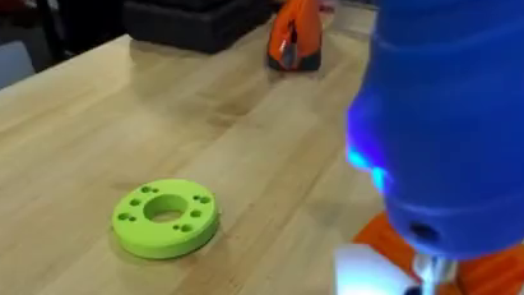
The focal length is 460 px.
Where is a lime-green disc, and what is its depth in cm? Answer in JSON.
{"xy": [166, 215], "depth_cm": 42.5}
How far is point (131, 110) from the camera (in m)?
0.580
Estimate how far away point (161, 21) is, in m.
0.719
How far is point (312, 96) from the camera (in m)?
0.634
